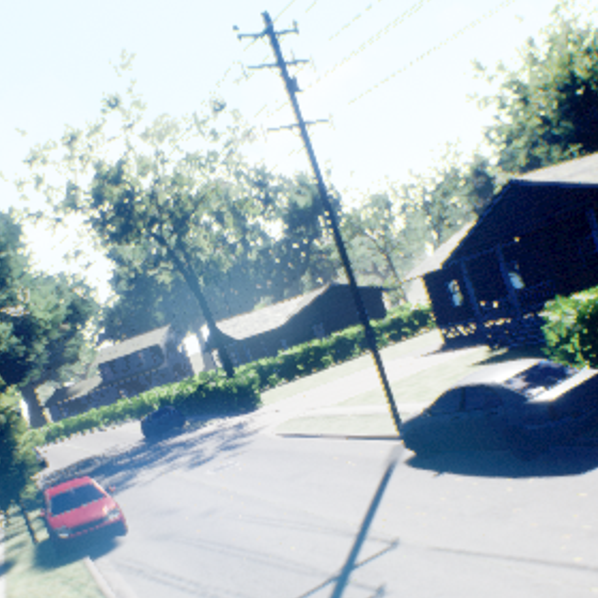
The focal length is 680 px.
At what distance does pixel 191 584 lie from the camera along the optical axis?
11731 mm

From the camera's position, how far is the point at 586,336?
1800cm

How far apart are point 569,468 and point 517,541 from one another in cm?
311

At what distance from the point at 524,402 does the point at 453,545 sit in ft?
13.3

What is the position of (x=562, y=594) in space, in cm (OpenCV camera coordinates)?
(293, 337, 771)

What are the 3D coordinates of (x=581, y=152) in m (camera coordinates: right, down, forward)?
(24.99, -12.46, 67.67)

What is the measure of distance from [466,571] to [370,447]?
33.1 ft

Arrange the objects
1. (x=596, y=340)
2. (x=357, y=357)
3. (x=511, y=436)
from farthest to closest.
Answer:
(x=357, y=357)
(x=596, y=340)
(x=511, y=436)

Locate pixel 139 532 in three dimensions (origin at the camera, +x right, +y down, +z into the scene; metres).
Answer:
(-4.23, 6.24, 17.04)

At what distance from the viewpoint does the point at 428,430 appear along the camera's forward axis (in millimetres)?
15513

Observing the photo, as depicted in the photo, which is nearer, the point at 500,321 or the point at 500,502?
the point at 500,502

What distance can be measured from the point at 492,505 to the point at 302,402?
81.5ft

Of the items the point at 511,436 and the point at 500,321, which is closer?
the point at 511,436

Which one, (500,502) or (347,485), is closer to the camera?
(500,502)

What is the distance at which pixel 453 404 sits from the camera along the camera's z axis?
48.7 ft

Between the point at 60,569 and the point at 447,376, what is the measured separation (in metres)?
17.8

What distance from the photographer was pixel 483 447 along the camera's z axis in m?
14.3

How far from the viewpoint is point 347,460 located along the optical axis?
1831 centimetres

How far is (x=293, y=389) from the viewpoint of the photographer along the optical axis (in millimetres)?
45339

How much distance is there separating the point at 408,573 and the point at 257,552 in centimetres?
390

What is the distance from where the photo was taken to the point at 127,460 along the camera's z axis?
3487 cm

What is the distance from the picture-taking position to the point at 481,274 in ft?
133

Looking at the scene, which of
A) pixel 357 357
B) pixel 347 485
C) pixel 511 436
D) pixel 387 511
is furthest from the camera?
pixel 357 357
